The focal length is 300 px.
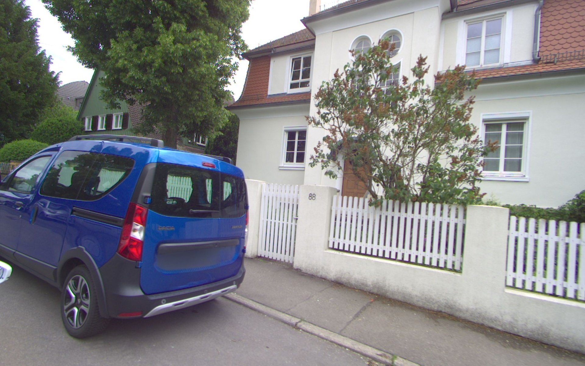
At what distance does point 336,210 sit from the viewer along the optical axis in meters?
5.54

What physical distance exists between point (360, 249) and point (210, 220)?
301 centimetres

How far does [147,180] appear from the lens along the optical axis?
2.53 meters

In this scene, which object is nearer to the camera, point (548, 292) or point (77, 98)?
point (548, 292)

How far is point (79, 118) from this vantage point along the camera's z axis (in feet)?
75.1

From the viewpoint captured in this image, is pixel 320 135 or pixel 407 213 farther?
pixel 320 135

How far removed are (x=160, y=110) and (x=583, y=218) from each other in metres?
14.0

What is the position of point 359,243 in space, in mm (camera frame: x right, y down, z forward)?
(1145, 889, 5281)

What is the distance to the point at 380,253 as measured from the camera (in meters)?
5.28

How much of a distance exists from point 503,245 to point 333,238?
8.48 feet

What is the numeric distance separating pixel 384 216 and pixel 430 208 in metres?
0.72

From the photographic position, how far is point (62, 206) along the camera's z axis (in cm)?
294

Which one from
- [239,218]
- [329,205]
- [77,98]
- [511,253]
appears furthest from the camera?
[77,98]

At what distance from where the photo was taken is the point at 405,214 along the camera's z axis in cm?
491

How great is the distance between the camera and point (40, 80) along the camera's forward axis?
2237 centimetres

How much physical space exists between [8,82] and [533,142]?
2990 centimetres

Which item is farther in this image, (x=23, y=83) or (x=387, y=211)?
(x=23, y=83)

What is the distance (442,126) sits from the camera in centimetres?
472

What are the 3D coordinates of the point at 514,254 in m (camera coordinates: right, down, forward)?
(3.07, 0.85, 4.19)

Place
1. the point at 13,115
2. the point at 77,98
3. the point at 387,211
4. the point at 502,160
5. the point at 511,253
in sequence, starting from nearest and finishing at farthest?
the point at 511,253 → the point at 387,211 → the point at 502,160 → the point at 13,115 → the point at 77,98

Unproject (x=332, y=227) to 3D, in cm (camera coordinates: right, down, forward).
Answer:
(71, 64, 557)

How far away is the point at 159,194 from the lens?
103 inches

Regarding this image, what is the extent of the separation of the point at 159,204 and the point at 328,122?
3557 mm
